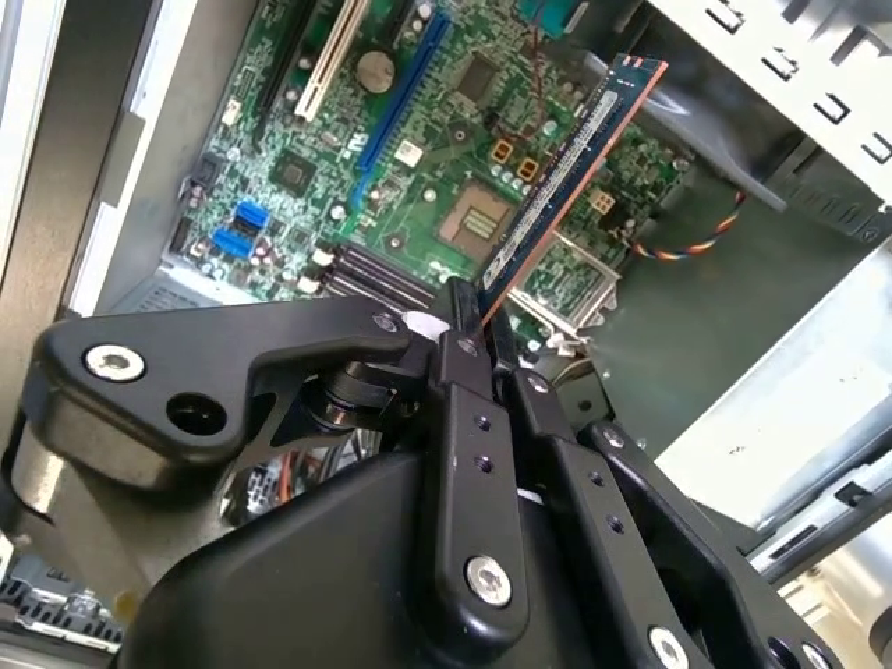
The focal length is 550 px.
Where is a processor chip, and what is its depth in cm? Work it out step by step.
Pixel: (471, 229)
Opposite edges: (458, 249), (494, 194)
Apparent size = √((494 - 458)² + (249 - 194)²) = 66 px
True size ≈ 4.0 cm
Distance from the camera = focal length · true size / apparent size = 550 · 4.0 / 66 = 33.3 cm
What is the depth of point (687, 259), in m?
0.30
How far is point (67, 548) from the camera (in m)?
0.07
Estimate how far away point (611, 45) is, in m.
0.17
